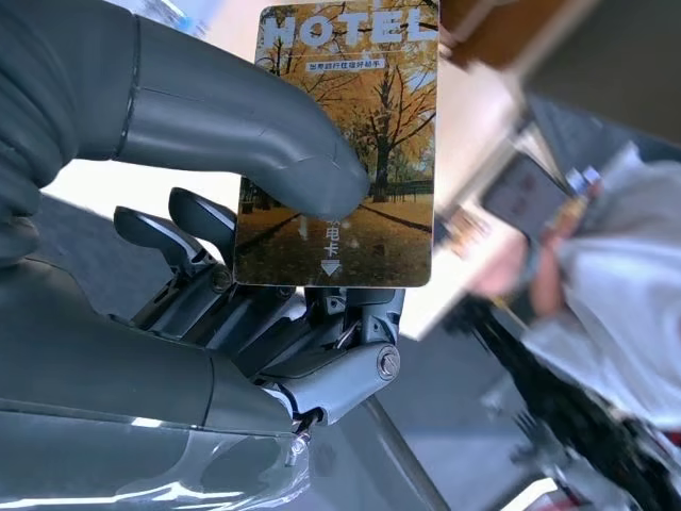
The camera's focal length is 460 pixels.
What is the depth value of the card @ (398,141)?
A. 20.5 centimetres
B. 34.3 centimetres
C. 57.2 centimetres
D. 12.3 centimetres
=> D
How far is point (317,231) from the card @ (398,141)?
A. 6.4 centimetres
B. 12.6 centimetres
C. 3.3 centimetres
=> C
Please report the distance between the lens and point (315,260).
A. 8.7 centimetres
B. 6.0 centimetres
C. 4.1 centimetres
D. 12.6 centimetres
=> D
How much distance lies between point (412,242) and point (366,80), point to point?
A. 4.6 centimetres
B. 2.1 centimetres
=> A
